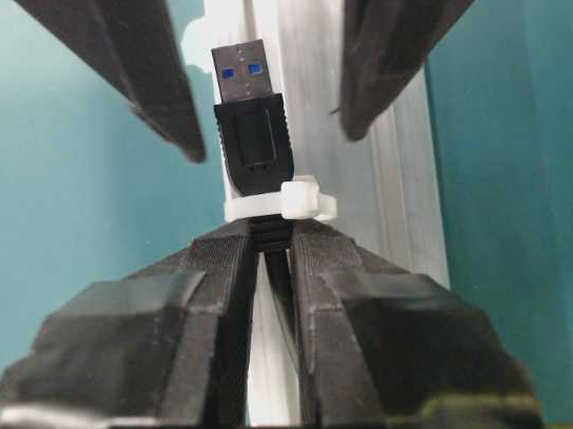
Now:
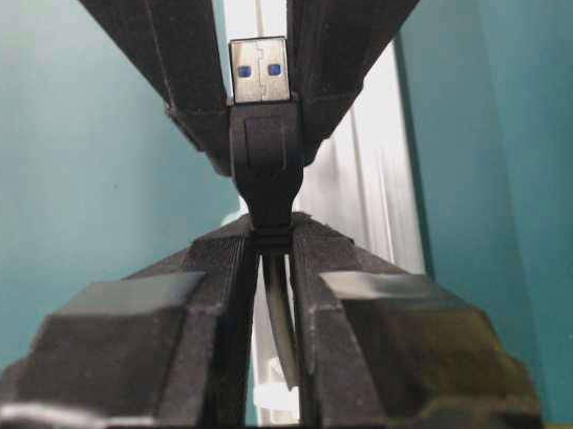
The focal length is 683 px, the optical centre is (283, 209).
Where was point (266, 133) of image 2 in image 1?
moved
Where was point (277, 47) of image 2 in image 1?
moved
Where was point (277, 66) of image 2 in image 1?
moved
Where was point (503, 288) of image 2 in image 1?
[509, 112]
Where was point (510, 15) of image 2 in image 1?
out of view
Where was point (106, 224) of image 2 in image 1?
[45, 42]
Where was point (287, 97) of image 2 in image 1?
moved
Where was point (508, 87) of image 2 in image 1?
out of view
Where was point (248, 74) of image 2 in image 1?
moved
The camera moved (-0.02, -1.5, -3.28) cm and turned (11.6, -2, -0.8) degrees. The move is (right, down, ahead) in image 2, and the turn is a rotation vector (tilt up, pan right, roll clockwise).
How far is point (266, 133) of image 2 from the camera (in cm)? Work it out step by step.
Match in image 1: it moved, so can't triangulate
Estimated depth ≈ 14.5 cm
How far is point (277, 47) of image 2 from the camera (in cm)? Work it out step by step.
Match in image 1: it moved, so can't triangulate
Estimated depth ≈ 14.8 cm
